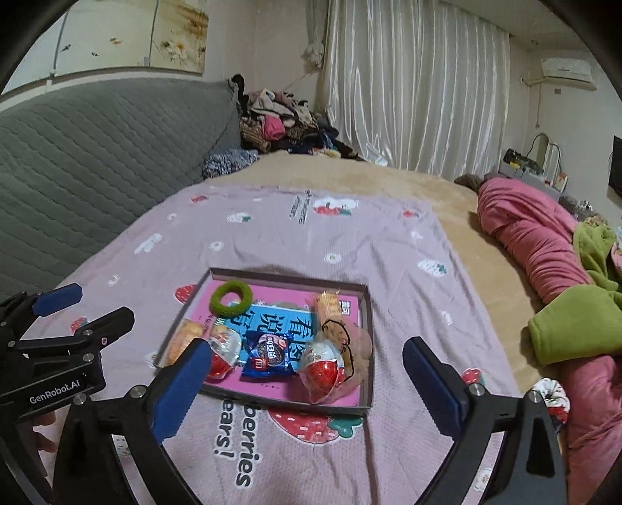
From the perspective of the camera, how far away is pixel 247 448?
0.726ft

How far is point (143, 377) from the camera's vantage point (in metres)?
0.271

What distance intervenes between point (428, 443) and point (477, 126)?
3050 mm

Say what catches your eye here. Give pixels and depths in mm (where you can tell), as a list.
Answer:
- shallow box tray (367,342): 302 mm
- blue cookie pack (268,356): 306 mm
- green cloth (572,326)
- green ring (230,298)
- pink blanket roll (533,229)
- small hair tie (552,392)

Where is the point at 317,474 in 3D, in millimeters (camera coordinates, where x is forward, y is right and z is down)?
(194, 9, 226)

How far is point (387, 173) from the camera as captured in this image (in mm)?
1235

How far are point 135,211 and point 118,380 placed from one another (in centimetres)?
69.2

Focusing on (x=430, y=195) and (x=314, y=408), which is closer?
(x=314, y=408)

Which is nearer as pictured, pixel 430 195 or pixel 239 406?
pixel 239 406

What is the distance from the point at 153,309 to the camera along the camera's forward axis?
38.0cm

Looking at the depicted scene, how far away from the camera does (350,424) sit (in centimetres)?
25.6

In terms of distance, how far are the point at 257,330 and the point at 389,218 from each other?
527 mm

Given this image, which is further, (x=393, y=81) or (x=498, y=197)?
(x=393, y=81)

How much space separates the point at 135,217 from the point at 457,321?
1029mm

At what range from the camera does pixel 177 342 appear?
0.300 metres

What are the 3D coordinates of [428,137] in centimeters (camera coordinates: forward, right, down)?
(202.9, 128.7, -144.2)

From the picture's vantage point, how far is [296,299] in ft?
1.398

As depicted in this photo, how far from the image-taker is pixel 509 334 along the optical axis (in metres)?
0.357
